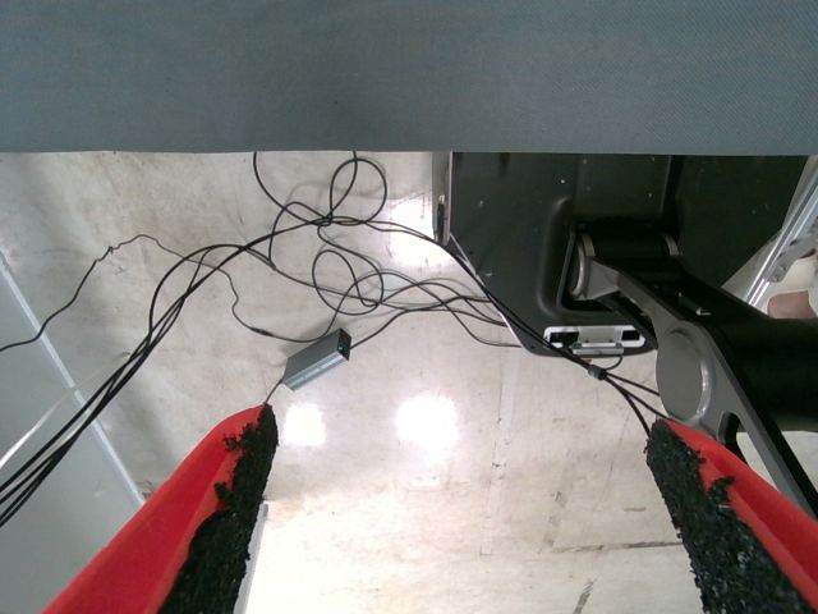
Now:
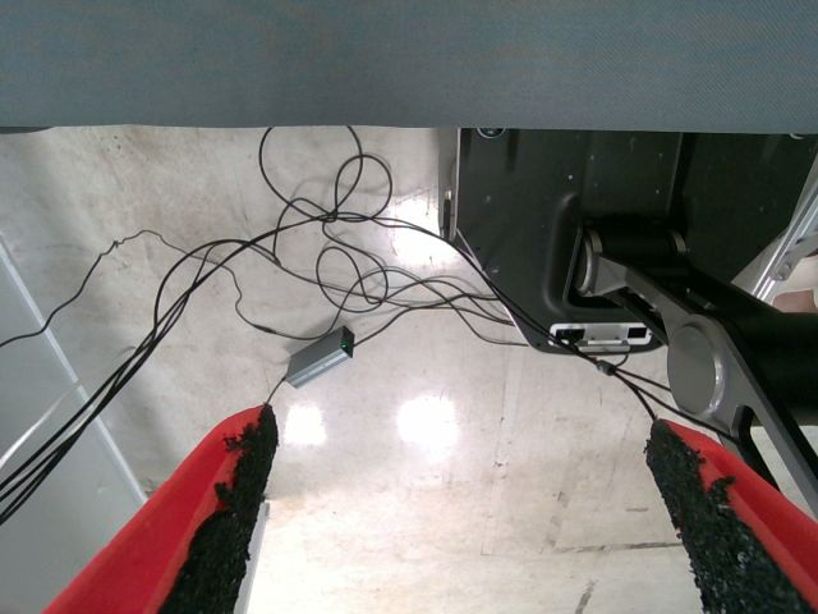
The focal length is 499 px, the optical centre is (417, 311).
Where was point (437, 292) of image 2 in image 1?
[433, 294]
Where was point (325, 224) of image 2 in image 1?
[320, 228]
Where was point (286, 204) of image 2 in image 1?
[281, 208]
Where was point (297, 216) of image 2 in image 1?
[292, 220]
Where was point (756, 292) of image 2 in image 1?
[749, 295]
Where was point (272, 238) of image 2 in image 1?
[268, 242]
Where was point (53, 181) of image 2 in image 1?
[48, 185]
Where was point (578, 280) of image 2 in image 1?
[571, 284]
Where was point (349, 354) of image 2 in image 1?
[346, 357]
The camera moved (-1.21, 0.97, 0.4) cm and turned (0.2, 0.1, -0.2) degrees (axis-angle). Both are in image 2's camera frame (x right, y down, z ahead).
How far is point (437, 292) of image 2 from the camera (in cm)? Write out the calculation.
Same point in image 1: (433, 294)
Lens distortion: small
With the camera's turn undone = (433, 294) rotated by (-0.2, -0.1, 0.2) degrees = (432, 296)
Shift in x = 432 - 437 = -5 px, too small to triangulate
Estimated depth: about 135.1 cm
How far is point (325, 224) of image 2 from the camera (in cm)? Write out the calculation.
Same point in image 1: (320, 228)
Lens distortion: small
With the camera's turn undone = (320, 228) rotated by (-0.2, -0.1, 0.2) degrees = (319, 229)
Shift in x = 319 - 325 = -6 px, too small to triangulate
Estimated depth: about 121.2 cm
